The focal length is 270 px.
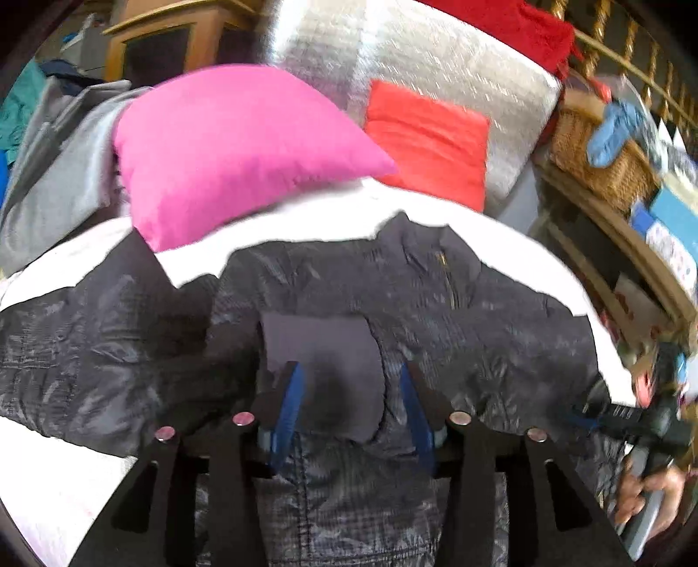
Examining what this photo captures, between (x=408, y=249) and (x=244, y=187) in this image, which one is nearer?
(x=244, y=187)

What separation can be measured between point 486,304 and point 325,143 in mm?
304

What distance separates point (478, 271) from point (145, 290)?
40.1 centimetres

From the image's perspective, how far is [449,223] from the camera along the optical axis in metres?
0.497

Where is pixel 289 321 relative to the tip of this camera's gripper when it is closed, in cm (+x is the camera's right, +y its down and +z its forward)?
(-4.6, -1.8, 7.1)

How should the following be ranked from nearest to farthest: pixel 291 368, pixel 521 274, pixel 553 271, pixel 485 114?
1. pixel 291 368
2. pixel 521 274
3. pixel 553 271
4. pixel 485 114

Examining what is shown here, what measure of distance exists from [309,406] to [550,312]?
0.387 metres

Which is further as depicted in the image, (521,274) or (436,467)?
(521,274)

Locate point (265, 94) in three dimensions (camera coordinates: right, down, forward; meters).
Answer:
(-0.125, -0.305, 0.297)

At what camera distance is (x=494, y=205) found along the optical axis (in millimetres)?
885

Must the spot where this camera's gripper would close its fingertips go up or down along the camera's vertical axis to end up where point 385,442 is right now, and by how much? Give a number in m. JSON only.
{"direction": "down", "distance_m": 0.069}

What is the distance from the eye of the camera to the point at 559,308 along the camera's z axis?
34.4 centimetres

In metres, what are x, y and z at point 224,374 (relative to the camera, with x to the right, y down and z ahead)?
(-0.077, 0.047, 0.148)

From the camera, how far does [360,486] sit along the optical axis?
14.9 cm

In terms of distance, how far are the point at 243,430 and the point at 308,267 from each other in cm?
22.4

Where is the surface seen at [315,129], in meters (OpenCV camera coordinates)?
(-0.048, -0.237, 0.317)

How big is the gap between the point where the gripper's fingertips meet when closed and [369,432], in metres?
0.071

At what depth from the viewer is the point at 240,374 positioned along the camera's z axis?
0.157m

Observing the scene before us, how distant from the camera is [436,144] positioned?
0.632 m

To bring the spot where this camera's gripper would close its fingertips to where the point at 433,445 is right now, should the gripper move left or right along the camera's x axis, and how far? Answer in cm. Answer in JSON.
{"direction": "right", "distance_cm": 2.5}

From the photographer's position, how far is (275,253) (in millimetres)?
267

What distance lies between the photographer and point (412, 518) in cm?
13.3

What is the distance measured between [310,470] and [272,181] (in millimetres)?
302

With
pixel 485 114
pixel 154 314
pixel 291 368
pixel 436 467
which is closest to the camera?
pixel 436 467

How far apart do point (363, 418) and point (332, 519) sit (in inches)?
2.98

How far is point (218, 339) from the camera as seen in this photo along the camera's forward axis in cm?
17.0
